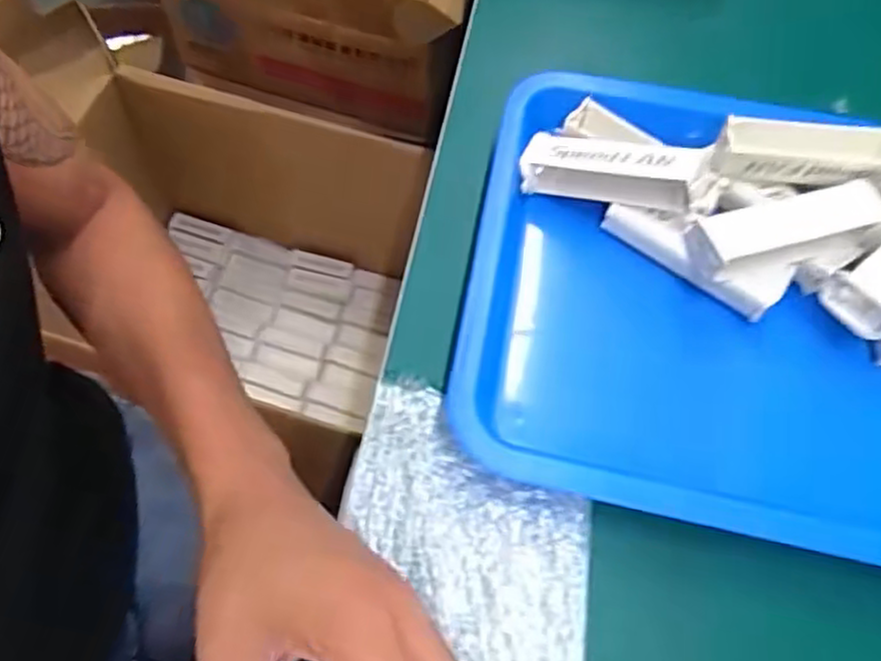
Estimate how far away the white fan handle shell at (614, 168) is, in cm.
40.5
